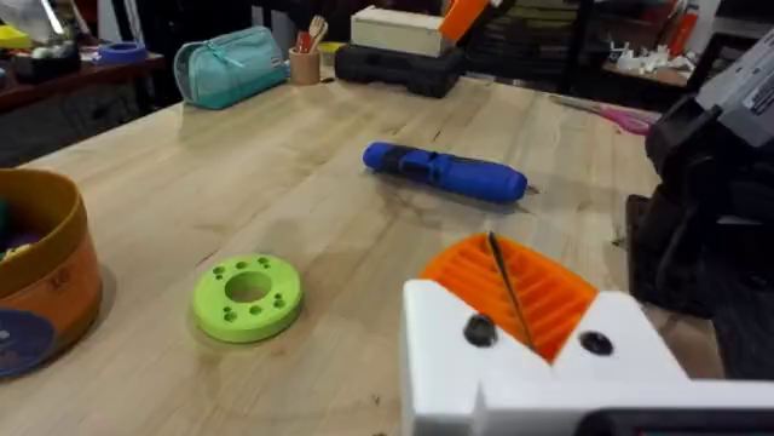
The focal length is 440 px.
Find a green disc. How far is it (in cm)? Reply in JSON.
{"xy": [248, 290], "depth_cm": 38.1}
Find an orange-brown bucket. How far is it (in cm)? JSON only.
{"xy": [50, 274], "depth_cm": 28.8}
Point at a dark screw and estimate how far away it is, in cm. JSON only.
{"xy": [479, 331], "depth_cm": 11.0}
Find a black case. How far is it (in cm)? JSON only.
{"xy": [428, 74], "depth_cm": 82.5}
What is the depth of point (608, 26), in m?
1.661
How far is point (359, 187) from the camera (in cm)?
54.7
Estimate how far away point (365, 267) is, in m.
0.424
